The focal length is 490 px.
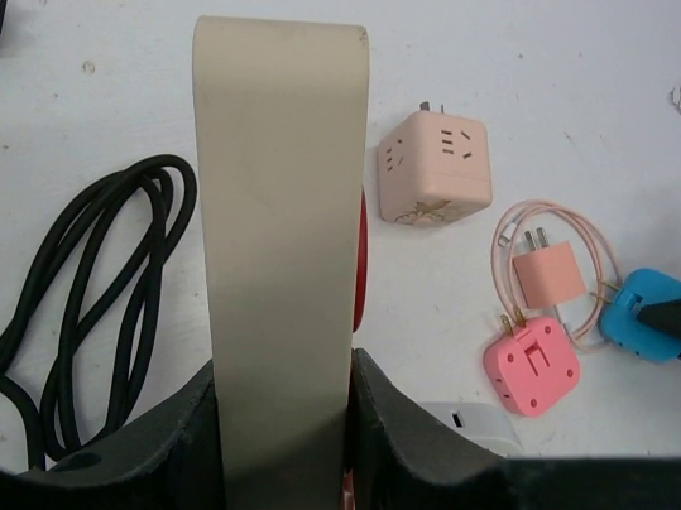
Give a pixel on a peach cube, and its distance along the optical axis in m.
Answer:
[433,168], 0.300 m

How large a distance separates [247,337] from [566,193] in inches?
15.62

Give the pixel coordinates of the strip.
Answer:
(278, 193)

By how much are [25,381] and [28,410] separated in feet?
0.058

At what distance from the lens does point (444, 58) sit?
15.82 inches

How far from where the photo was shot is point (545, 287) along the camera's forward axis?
1.178 feet

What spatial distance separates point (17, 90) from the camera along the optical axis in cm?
26.9

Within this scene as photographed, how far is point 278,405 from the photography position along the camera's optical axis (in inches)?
4.01

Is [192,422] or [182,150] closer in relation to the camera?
[192,422]

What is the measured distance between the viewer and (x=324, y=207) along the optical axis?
0.086 meters

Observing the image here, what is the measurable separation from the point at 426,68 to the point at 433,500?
1.273ft

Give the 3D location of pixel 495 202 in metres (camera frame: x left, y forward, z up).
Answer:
(-0.121, 0.390, 0.041)

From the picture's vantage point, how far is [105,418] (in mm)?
251

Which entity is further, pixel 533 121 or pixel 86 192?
pixel 533 121

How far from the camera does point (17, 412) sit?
9.27 inches

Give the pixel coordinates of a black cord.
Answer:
(101, 307)

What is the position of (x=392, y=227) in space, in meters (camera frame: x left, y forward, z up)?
(-0.036, 0.347, 0.019)

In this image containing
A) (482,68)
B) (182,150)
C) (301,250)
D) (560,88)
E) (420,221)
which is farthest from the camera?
(560,88)

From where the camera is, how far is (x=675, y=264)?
18.17 inches

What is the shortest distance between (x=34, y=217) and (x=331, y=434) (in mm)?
230
